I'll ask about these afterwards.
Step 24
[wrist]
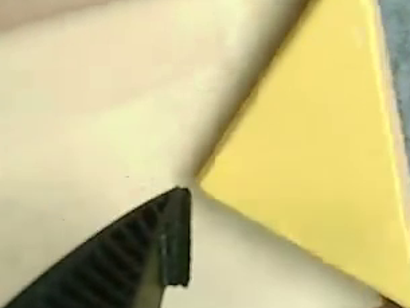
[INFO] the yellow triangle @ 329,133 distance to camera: 0.151 m.
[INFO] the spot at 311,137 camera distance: 0.151 m.
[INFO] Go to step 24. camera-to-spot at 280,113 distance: 0.148 m.
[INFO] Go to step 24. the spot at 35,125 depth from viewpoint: 0.148 m.
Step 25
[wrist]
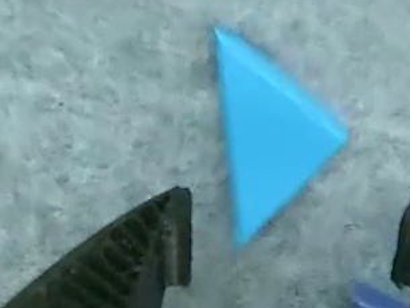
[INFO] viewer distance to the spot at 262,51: 0.123 m.
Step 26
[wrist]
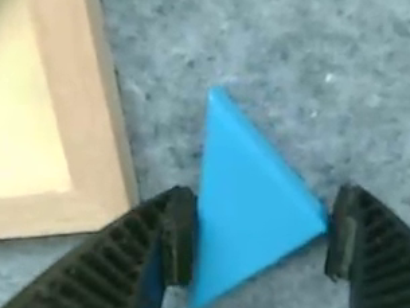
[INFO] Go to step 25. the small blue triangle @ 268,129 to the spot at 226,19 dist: 0.024 m.
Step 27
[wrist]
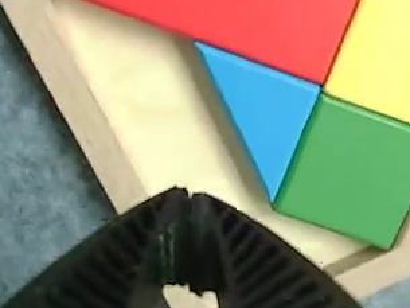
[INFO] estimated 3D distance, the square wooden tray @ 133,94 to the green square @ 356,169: 0.062 m.
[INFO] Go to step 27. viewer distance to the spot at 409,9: 0.147 m.
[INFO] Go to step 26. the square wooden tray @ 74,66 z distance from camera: 0.103 m.
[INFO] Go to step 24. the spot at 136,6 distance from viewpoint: 0.143 m.
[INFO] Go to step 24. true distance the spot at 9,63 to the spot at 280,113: 0.065 m.
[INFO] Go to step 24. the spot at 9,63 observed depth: 0.143 m.
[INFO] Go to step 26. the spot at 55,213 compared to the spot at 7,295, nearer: The spot at 55,213.
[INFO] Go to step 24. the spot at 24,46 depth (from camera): 0.142 m.
